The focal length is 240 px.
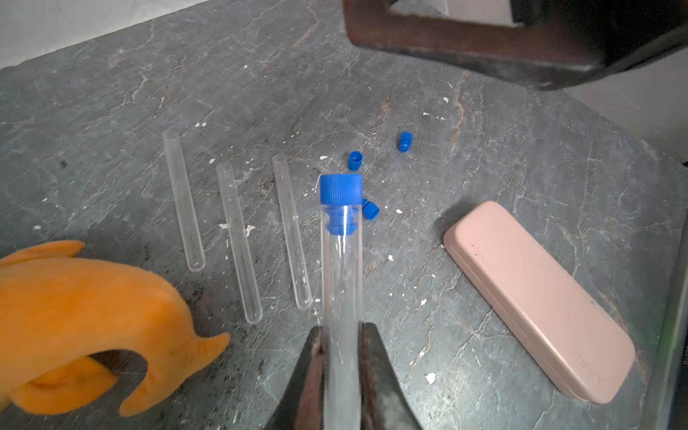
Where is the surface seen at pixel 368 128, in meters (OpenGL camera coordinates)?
(0.032, 0.093, -0.311)

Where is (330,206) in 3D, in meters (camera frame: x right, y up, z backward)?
(-0.005, -0.001, -0.090)

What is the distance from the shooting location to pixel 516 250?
227 millimetres

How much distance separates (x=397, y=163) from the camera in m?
0.293

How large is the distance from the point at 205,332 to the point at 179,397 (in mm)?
41

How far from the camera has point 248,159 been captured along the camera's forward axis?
0.894ft

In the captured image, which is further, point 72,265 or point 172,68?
point 172,68

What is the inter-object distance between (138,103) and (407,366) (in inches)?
15.47

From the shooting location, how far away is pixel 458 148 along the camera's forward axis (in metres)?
0.314

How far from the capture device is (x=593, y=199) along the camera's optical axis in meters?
0.302

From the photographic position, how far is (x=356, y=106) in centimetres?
32.6

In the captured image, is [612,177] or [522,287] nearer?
[522,287]

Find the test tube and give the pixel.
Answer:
[341, 283]

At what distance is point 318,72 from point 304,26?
10.4 centimetres

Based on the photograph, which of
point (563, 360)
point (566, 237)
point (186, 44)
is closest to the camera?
point (563, 360)

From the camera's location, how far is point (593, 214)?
0.292 m

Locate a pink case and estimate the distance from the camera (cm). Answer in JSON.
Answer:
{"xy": [536, 297], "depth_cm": 21.0}

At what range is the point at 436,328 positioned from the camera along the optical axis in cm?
21.8

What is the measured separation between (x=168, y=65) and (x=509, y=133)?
1.547ft

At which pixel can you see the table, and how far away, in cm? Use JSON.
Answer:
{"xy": [484, 156], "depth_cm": 31.3}
